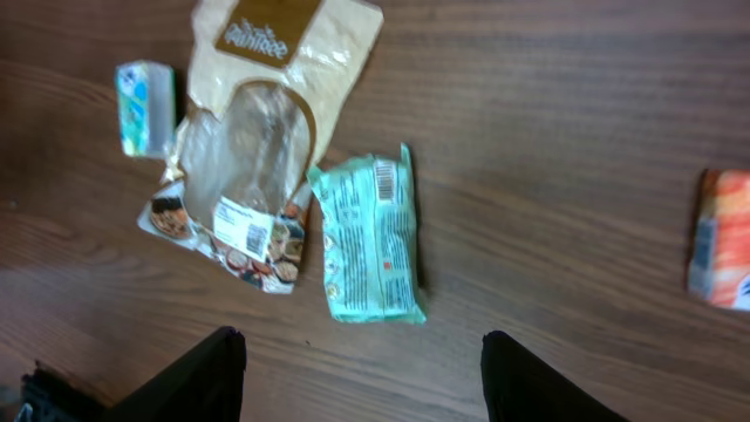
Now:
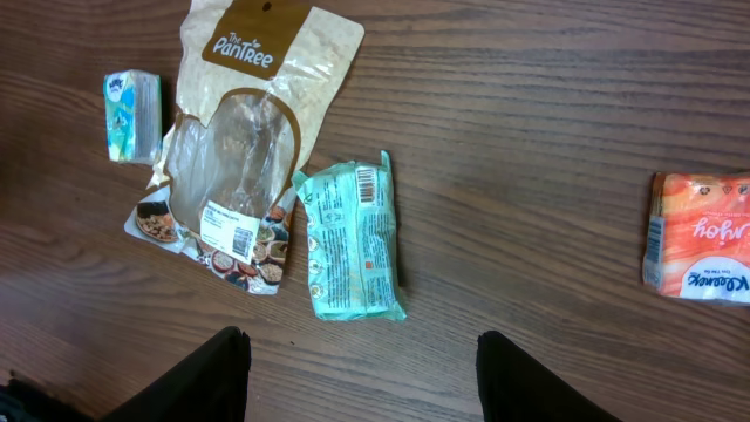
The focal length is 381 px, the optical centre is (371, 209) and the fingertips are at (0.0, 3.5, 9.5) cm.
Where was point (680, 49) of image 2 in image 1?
[735, 32]
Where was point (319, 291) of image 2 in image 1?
[335, 292]
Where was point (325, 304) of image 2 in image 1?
[342, 306]
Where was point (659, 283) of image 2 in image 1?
[708, 291]
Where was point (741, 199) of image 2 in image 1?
out of view
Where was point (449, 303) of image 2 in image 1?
[472, 306]
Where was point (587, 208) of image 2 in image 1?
[625, 207]
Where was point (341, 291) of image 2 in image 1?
[358, 292]
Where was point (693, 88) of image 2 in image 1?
out of view
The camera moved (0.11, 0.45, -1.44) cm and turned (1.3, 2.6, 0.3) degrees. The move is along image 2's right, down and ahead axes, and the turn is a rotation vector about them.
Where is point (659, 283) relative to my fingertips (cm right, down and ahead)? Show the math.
Match in image 1: (708, 291)
Lens distortion: small
Without the rotation = (708, 291) rotated by (-1.3, -2.6, -0.3) degrees = (680, 295)
Shift in x = 680 - 659 = 21 px
Pixels from centre = 680 - 371 = 309 px
Depth = (focal length * move right - pixels from centre * move ahead) / shift = (381 * 0.11 - 309 * (-1.44)) / 21 = (41.91 - (-444.96)) / 21 = 486.87 / 21 = 23.2 cm
Right of the camera ≈ 17.7 cm
Down from the camera ≈ 4.6 cm
From the fingertips = (right, down, depth) - fingertips = (17.7, 4.6, 23.2) - (0.0, 3.5, 9.5) = (17.7, 1.1, 13.7) cm
Between the fingers? no
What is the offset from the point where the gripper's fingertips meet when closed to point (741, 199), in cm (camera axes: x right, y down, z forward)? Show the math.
Match in image 1: out of view, so can't triangulate
Depth ≈ 20.6 cm
Right of the camera ≈ 20.2 cm
Down from the camera ≈ -0.5 cm
From the fingertips = (right, down, depth) - fingertips = (20.2, -0.5, 20.6) - (0.0, 3.5, 9.5) = (20.2, -4.0, 11.1) cm
Between the fingers? no
